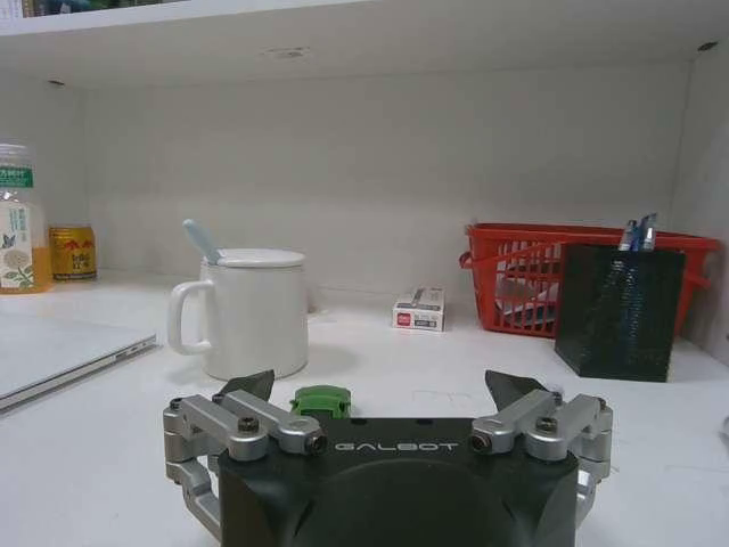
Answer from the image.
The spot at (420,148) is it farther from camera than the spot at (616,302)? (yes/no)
Yes
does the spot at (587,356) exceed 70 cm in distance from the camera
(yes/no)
No
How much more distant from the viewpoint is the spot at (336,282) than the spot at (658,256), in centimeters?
36.7 cm
